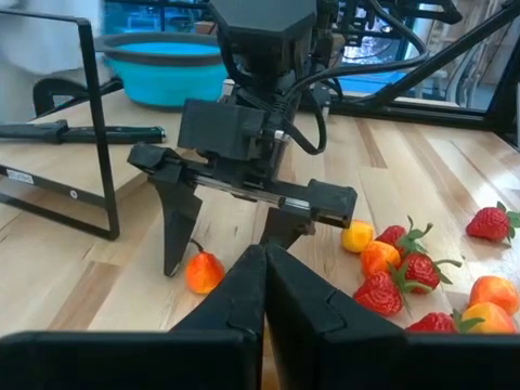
How far left or right should I steer the arm to line up with the fruit at 495,222? (in inches) Roughly is fine.
Right 10 in
Before grasping the knife at 54,133, does the gripper need to go left?
Yes
If we only count the gripper's forward direction, how far is the fruit at 495,222 from the fingertips? (in inches) Roughly is fine.
9 in
